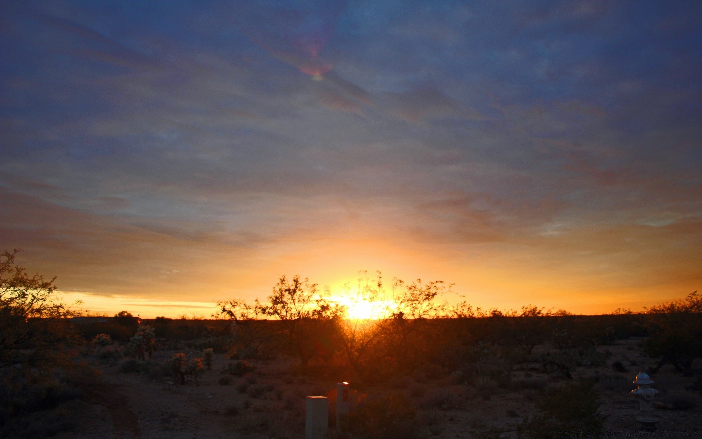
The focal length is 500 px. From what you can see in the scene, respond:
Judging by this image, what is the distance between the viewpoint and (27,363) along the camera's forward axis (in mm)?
14555

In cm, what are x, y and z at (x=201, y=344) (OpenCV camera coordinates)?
(-1251, 1046, 4169)

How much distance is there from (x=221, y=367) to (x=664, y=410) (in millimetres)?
22660

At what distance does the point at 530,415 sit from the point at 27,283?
15.7 m

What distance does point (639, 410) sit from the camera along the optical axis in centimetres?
1443

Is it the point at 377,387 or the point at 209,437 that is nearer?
the point at 209,437

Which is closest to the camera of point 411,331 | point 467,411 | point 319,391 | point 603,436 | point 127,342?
point 603,436

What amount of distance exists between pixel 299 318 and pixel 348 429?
12900 mm

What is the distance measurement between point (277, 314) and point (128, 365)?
826cm

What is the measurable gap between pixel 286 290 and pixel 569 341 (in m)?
22.9

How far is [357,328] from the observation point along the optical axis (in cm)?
2528

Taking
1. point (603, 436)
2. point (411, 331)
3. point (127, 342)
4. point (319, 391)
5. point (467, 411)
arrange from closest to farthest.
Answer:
point (603, 436)
point (467, 411)
point (319, 391)
point (411, 331)
point (127, 342)

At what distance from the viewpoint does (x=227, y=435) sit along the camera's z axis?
14062 millimetres

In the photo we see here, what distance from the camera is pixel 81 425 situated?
14867mm

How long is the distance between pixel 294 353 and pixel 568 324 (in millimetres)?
23714

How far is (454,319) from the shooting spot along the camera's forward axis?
30109 millimetres

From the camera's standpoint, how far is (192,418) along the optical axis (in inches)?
630

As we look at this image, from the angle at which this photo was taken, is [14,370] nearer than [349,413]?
No

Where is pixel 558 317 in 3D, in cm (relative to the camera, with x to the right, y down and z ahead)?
(1569, 739, 3762)

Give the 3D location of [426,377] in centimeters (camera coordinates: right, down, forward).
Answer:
(353, 742, 2339)

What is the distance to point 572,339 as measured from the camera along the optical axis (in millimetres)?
36531

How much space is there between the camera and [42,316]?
15.0 m
